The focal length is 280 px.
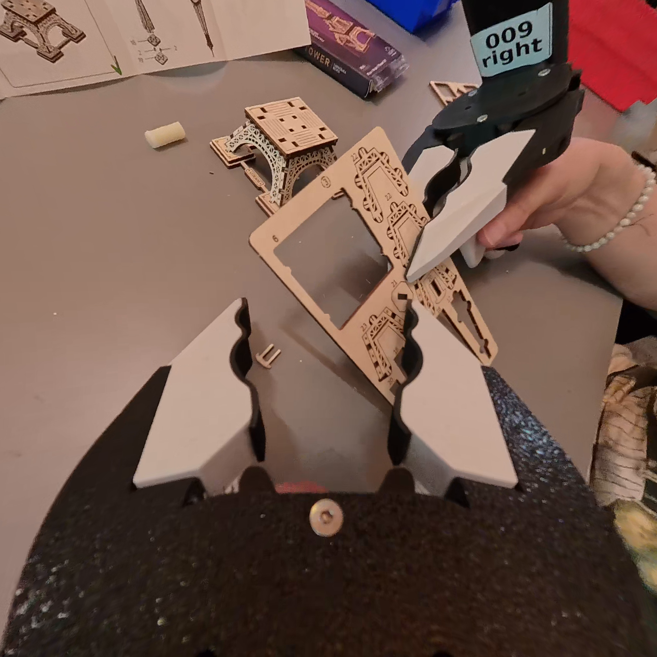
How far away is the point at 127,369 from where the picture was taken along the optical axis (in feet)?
0.47

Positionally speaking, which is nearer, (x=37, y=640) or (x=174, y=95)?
(x=37, y=640)

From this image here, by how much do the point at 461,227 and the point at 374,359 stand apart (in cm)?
8.1

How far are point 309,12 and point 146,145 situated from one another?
0.25 m

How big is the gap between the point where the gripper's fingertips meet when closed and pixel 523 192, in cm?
13.5

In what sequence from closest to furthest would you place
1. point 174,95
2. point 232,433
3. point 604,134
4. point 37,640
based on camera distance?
point 37,640
point 232,433
point 174,95
point 604,134

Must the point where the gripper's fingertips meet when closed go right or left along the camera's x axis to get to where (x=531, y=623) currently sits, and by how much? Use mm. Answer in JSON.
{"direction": "right", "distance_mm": 29}

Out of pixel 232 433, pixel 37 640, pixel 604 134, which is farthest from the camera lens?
pixel 604 134

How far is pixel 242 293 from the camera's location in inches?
6.95

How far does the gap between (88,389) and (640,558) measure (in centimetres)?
35.3

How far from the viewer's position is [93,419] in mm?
132

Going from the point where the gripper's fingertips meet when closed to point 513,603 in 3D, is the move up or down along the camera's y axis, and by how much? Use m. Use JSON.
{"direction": "down", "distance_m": 0.055}

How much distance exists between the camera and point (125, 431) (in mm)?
69

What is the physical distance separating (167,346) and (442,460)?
0.15m

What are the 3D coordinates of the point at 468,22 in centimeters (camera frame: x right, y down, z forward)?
(8.3, -18.0, 16.2)

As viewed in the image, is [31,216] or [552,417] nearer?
[31,216]

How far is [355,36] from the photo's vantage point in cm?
29.9

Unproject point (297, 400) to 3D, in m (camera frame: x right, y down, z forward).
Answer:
(-0.018, 0.042, 0.162)

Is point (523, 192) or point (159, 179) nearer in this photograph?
point (523, 192)

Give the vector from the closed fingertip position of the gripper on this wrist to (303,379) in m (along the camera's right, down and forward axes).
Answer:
(-0.016, 0.046, 0.015)

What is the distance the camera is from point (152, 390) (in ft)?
0.26

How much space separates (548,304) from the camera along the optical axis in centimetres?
25.5

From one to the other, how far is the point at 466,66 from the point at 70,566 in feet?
1.93

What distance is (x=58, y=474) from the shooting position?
12.2 cm

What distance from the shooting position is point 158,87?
0.716ft

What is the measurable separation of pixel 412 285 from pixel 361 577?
13.2cm

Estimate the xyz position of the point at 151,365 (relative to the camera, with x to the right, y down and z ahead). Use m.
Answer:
(-0.095, 0.020, 0.148)
